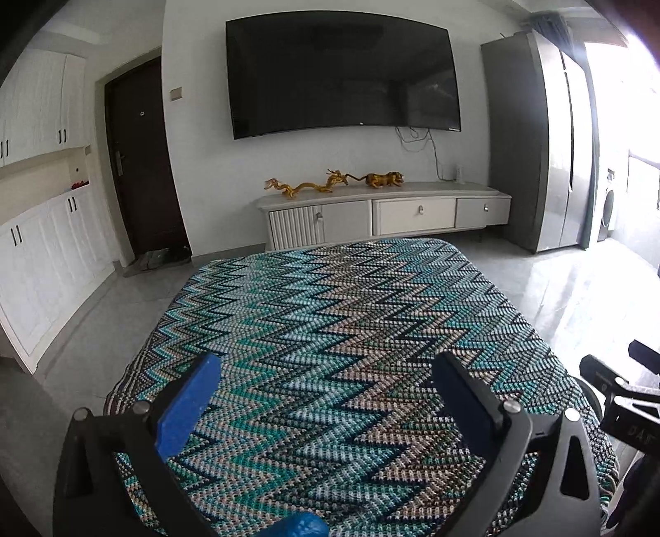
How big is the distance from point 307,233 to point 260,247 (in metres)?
0.412

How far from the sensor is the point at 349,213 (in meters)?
1.397

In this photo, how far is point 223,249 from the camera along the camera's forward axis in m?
1.656

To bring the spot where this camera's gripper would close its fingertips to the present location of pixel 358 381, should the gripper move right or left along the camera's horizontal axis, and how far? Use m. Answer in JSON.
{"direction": "right", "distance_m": 0.034}

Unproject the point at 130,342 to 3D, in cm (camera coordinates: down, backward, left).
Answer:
(35.1, -104.9, 108.0)

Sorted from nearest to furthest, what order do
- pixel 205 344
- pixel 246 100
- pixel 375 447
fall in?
pixel 375 447, pixel 205 344, pixel 246 100

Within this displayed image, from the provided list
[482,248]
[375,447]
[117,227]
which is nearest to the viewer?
[375,447]

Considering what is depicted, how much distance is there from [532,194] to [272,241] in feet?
5.990

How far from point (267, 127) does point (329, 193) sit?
1.846ft

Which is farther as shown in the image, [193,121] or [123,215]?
[123,215]

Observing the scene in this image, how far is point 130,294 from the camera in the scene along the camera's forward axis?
1.477 m

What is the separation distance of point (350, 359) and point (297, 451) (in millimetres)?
124

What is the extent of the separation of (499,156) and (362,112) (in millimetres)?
1188

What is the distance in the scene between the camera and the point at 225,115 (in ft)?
4.057

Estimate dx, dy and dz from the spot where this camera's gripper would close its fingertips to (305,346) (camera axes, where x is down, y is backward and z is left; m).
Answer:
(0.050, -0.176, 0.026)

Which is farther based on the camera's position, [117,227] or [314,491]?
[117,227]

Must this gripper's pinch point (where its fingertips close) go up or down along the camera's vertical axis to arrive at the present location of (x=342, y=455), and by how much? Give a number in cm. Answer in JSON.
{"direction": "down", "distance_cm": 11.9}

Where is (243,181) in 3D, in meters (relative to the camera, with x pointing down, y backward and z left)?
(-0.604, -1.454, 0.524)

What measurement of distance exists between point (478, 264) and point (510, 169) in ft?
2.977

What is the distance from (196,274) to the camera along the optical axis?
51.4cm

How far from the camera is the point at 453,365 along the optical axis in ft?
0.278

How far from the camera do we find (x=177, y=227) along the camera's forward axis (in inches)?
80.39

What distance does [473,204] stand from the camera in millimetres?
1484

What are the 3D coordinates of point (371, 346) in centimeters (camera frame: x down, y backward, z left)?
(8.2, -29.6, -5.3)

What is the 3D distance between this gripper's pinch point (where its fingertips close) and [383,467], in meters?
0.137

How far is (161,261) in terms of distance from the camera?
5.902 ft

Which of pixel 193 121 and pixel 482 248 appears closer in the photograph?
pixel 193 121
